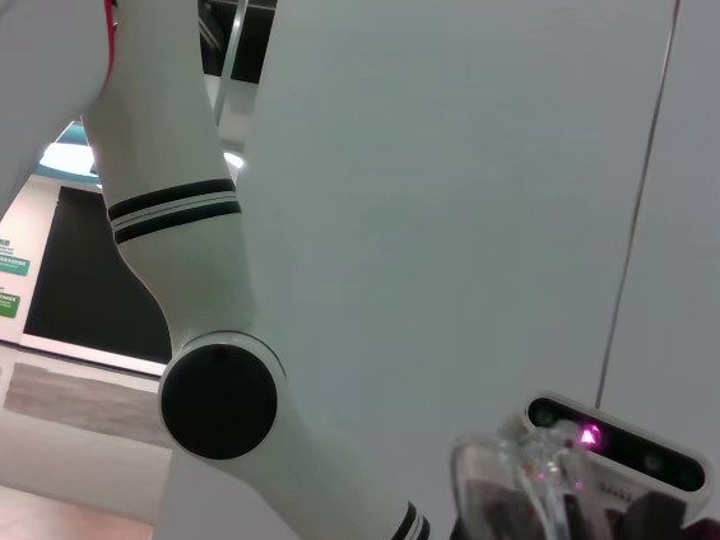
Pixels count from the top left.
Input: From the camera, how far is the spot at pixel (450,184)?
Output: Approximately 727 mm
Input: Tell me which of the spot at pixel (26,349) and the spot at pixel (590,353) sits nearer to the lens.
Output: The spot at pixel (590,353)
Input: Range to the spot at pixel (437,133)?
Output: Approximately 734 mm
Input: I want to know how far the spot at pixel (133,305) is from the spot at pixel (26,349).
Output: Approximately 648 mm
Input: Is the spot at pixel (640,204) in excess of 500 mm from the lens? Return a boolean.
Output: True
